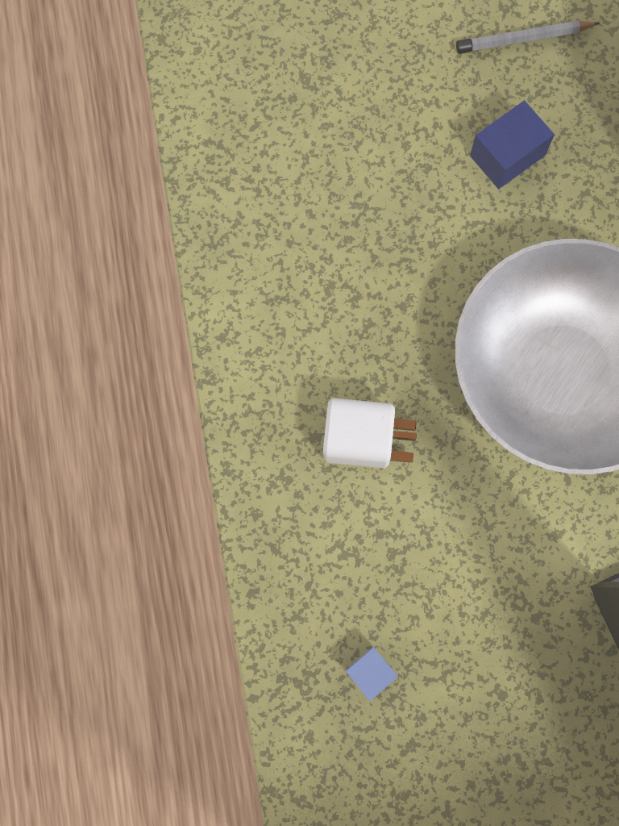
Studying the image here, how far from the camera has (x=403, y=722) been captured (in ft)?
2.085

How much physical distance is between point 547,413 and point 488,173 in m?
0.179

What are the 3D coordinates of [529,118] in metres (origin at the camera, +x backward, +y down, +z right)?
(-0.685, -0.205, 0.153)

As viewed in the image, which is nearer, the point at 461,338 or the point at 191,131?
the point at 461,338

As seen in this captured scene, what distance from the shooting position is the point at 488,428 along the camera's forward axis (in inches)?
24.68

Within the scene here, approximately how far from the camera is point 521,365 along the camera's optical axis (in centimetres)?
67.7

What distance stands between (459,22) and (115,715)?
1121mm

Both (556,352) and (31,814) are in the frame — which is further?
(31,814)

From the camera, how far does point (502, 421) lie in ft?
2.155

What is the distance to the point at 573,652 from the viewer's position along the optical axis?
64.1 centimetres

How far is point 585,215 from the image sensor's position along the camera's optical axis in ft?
2.304

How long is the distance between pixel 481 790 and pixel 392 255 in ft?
1.194

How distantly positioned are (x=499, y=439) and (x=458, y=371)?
0.051m

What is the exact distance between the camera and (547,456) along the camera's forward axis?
0.644 meters

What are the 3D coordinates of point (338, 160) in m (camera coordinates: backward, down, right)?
(-0.718, -0.185, 0.022)

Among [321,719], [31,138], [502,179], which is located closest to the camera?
[321,719]

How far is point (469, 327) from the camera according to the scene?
65.6cm
